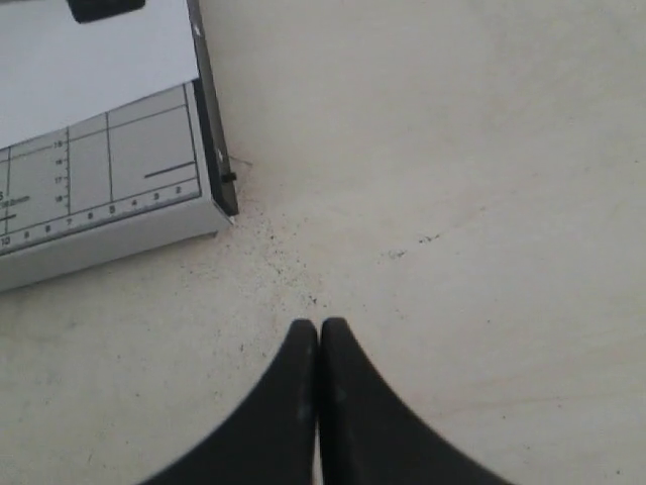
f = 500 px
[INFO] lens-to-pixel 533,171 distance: 22.8 centimetres
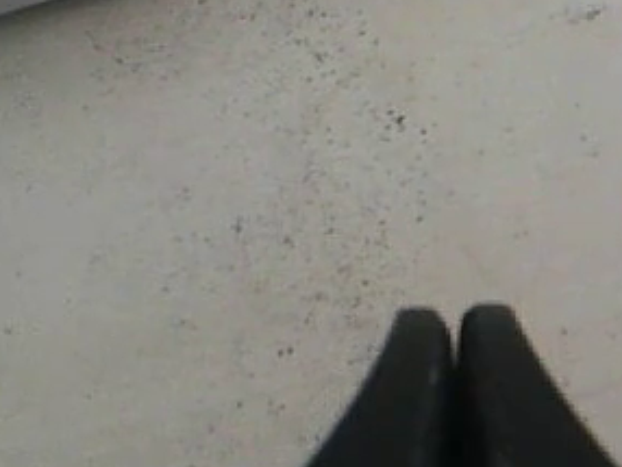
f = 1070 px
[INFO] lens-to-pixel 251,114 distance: 22.3 centimetres
